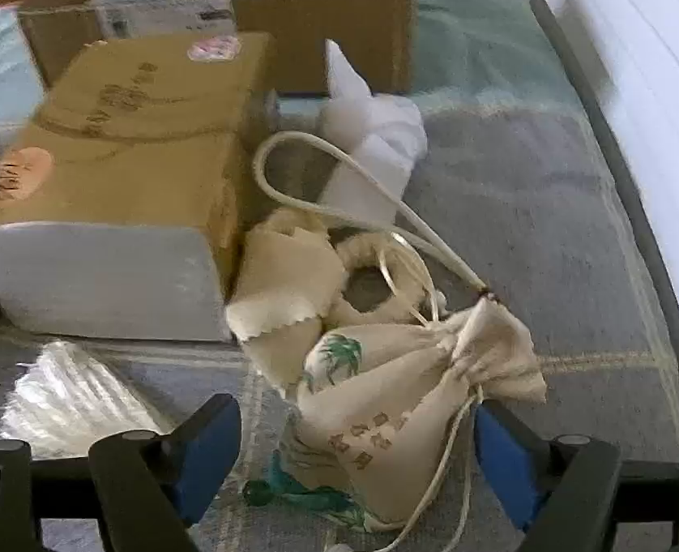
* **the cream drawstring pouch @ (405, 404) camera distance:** 16 cm.
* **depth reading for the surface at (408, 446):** 16 cm.
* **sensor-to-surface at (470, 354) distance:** 17 cm.
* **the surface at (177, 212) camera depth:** 18 cm.
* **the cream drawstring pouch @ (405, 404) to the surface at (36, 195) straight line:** 14 cm.
